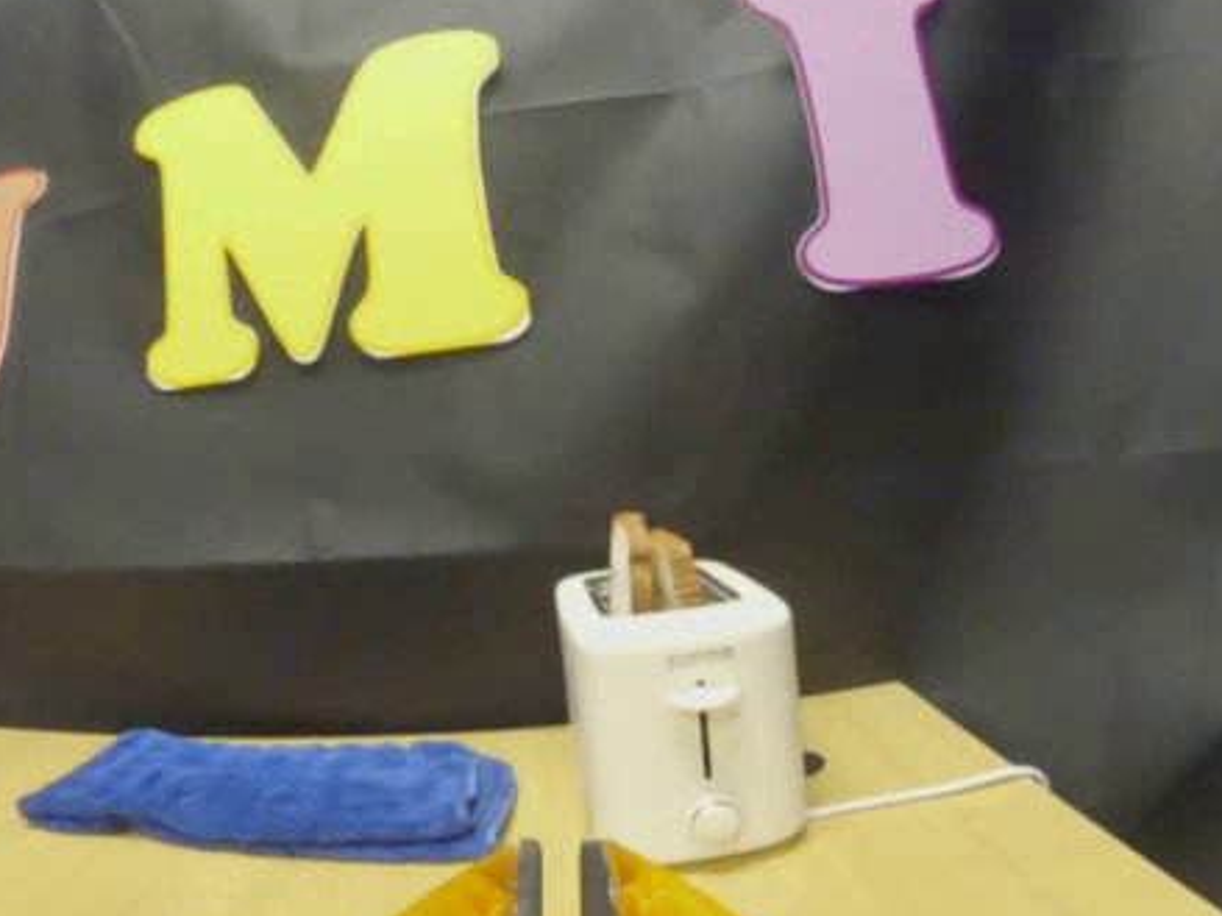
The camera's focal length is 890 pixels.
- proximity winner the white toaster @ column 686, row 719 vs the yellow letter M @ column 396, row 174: the white toaster
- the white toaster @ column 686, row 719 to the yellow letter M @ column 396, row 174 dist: 53 cm
